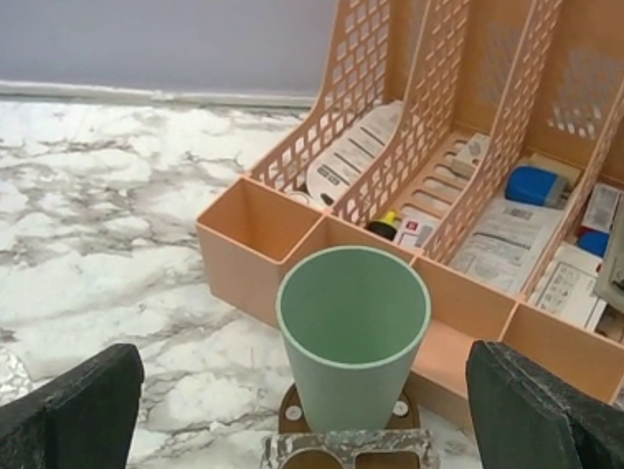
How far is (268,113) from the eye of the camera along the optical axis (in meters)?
0.749

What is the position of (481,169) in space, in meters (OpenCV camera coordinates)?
(0.142, -0.055, 0.547)

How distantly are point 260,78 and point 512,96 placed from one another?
334 millimetres

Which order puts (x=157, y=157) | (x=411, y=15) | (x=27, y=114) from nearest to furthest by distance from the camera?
(x=411, y=15)
(x=157, y=157)
(x=27, y=114)

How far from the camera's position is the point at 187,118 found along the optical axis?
74.6cm

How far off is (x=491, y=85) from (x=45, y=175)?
1.517ft

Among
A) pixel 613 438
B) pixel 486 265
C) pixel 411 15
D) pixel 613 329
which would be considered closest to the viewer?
pixel 613 438

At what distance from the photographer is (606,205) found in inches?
23.81

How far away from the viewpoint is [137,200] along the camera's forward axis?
65.3 centimetres

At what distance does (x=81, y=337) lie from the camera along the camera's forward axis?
0.539 meters

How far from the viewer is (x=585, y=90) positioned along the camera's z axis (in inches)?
23.55

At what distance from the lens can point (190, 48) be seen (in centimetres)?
75.1

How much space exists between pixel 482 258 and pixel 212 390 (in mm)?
259

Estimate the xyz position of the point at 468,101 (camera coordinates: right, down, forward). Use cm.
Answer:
(16.2, -13.7, 67.8)

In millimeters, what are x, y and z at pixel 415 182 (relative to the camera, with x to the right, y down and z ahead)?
(104, -52, 658)

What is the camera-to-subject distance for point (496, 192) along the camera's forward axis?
638 millimetres

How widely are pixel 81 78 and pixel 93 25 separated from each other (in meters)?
0.076

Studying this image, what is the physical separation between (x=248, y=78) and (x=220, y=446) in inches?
17.84

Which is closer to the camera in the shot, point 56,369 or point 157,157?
point 56,369

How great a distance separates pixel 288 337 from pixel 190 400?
183 millimetres

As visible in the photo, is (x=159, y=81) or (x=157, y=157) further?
(x=159, y=81)

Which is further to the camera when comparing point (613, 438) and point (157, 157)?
point (157, 157)

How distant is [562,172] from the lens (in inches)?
25.17
